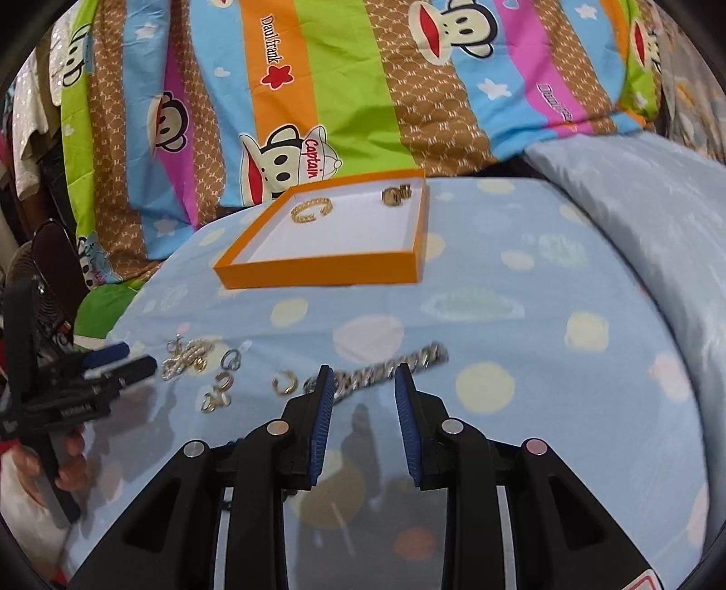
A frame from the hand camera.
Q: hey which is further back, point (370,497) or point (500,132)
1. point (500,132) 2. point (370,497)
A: 1.
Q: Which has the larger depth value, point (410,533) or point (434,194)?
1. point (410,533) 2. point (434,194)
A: 2.
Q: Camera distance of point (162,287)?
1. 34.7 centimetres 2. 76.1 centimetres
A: 1.
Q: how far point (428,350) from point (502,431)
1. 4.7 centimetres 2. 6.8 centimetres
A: 2.
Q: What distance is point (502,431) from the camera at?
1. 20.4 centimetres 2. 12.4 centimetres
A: 2.
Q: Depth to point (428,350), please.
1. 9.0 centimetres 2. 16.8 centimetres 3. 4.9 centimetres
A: 2.
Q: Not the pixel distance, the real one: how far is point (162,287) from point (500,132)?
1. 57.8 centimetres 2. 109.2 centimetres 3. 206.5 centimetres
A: 1.
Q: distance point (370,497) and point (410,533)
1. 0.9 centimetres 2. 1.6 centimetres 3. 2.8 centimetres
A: 3.
